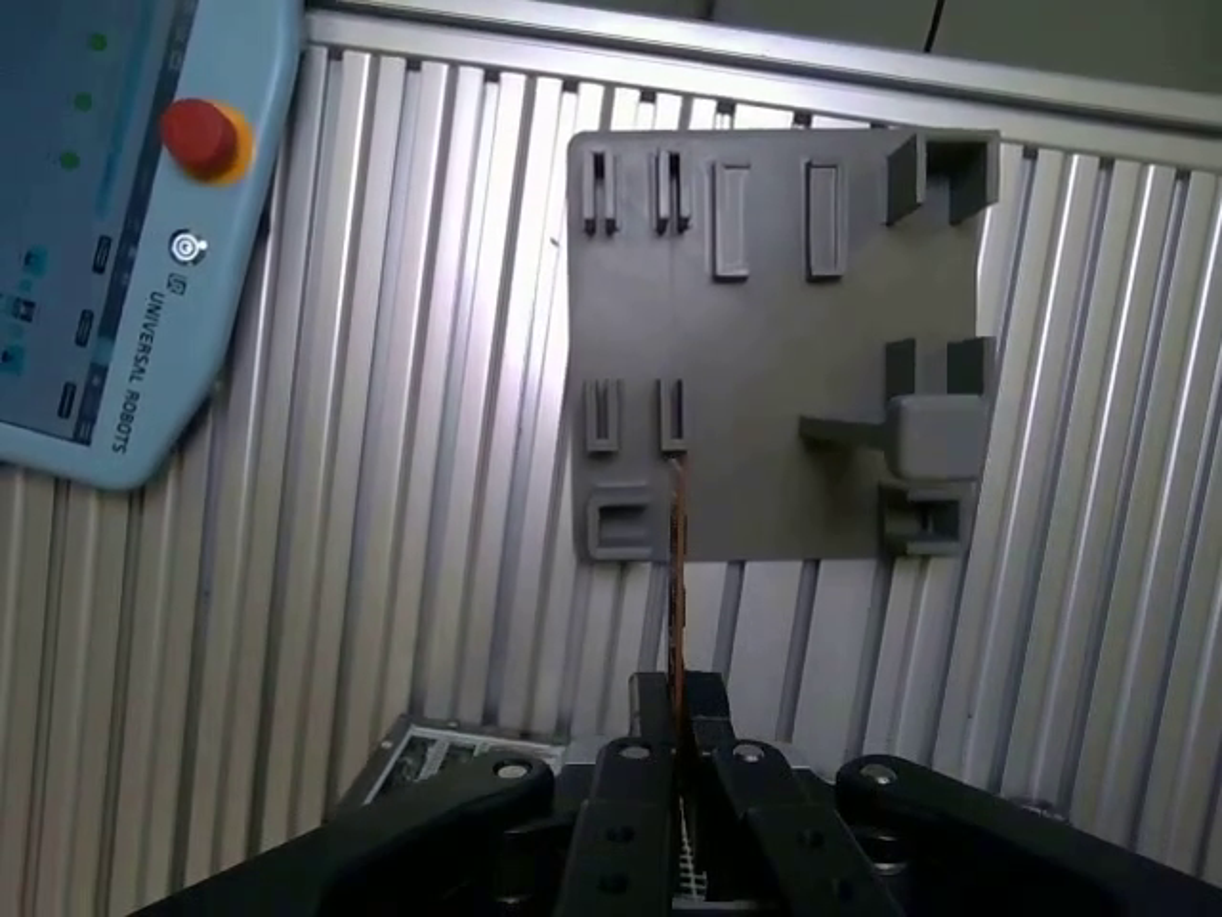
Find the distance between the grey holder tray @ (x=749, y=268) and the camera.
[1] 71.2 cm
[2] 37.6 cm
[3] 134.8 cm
2
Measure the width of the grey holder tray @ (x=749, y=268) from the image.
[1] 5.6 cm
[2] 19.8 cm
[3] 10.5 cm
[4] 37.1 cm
2
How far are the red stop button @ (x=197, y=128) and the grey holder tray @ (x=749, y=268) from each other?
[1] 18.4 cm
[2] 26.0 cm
2
